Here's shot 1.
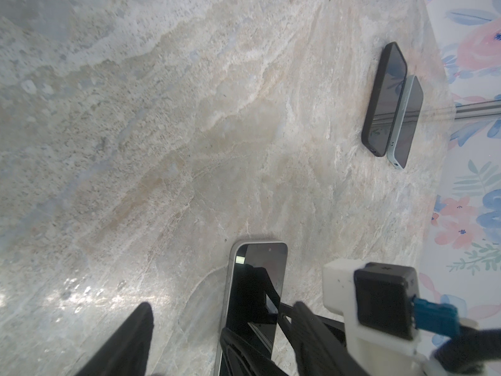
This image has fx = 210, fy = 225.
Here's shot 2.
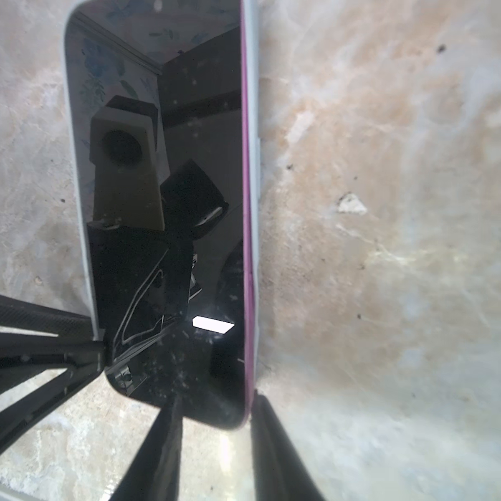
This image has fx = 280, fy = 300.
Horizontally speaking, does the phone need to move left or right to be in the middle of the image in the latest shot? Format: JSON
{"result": "right"}
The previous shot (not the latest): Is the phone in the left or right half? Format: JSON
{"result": "right"}
